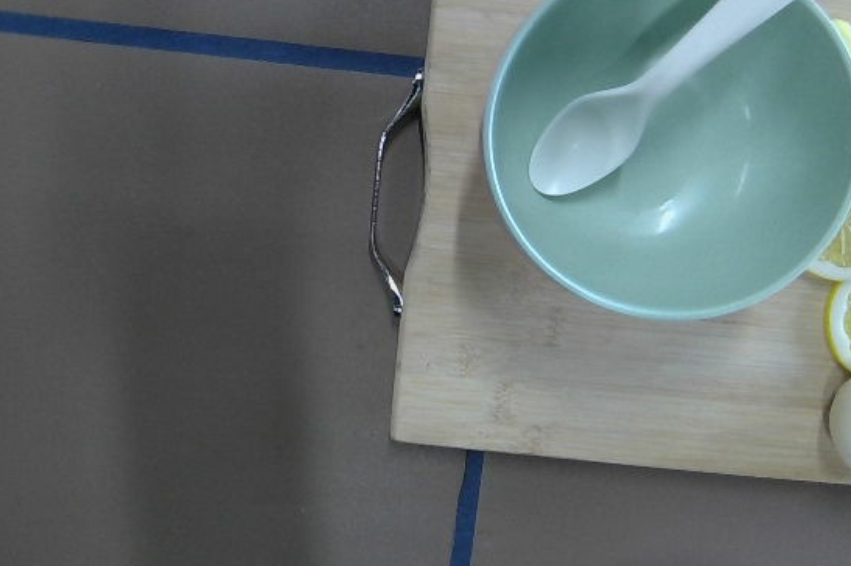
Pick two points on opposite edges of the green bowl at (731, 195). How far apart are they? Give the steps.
Real span: about 13.5 cm
Edges: (516, 34), (833, 234)
Apparent span = sqrt((833 - 516)^2 + (234 - 34)^2) = 375 px
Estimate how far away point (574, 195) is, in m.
0.31
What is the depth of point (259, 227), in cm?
35.3
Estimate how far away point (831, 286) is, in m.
0.34
